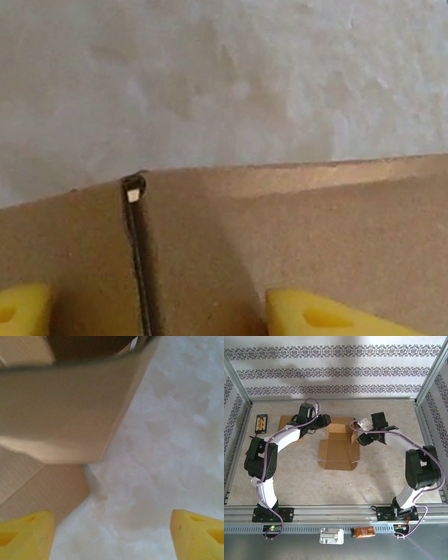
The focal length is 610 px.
**Question:** What distance is there between the surface at x=79, y=114 and the surface at x=380, y=322 (centimetres)?
**Answer:** approx. 20.0 centimeters

**Question:** Does the surface at x=79, y=114 appear closer to the camera than the doubled cardboard wall at x=210, y=263 in this picture? Answer yes or no.
**Answer:** no

**Question:** Tell me the distance from the viewpoint to the surface at x=380, y=322. Give it in centimetres.
**Answer:** approx. 8.4 centimeters

**Question:** Check which of the surface at x=97, y=281 and the surface at x=381, y=5 is farther from the camera.
**Answer:** the surface at x=381, y=5

**Question:** Check whether the distance from the camera to the surface at x=72, y=163 is below 50 centimeters. Answer yes or no.
**Answer:** yes

**Question:** How far away from the viewer does the surface at x=203, y=53 sit (centimetres)?
**Answer:** approx. 32.9 centimeters

**Question:** Depth estimate for the surface at x=47, y=298, please. Give it in centimetres.
**Answer:** approx. 8.8 centimeters

**Question:** Estimate the true distance between the surface at x=381, y=5 and the doubled cardboard wall at x=210, y=263. Give it in centimetres.
**Answer:** approx. 45.8 centimeters

